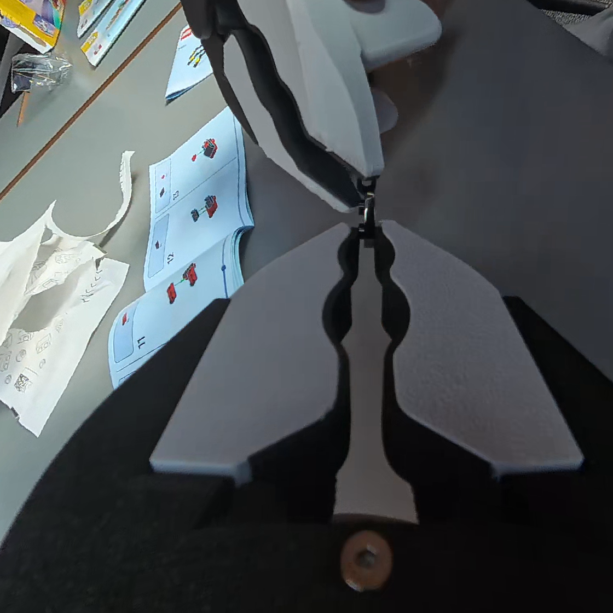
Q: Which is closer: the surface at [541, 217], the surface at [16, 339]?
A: the surface at [541, 217]
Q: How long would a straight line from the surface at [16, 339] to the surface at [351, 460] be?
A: approx. 33.7 centimeters
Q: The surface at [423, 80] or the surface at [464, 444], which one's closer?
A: the surface at [464, 444]
